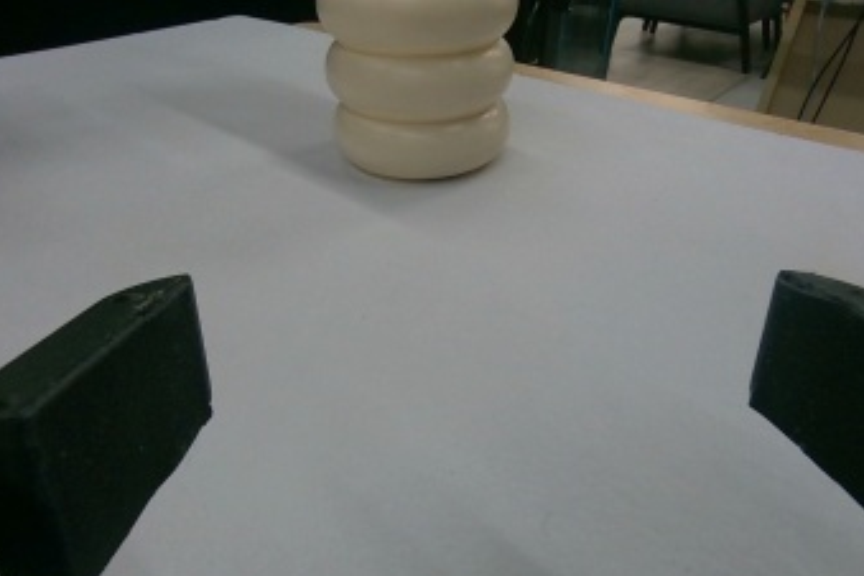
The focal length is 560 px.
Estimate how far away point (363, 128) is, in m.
0.304
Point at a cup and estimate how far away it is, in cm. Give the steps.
Pixel: (421, 85)
Endpoints: (332, 89), (503, 89)
Size in pixels = 503 - 332 = 171 px
True size ~ 9.3 cm
Depth = focal length * true size / size in pixels = 560 * 9.3 / 171 = 30.5 cm
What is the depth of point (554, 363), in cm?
19.6
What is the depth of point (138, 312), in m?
0.074
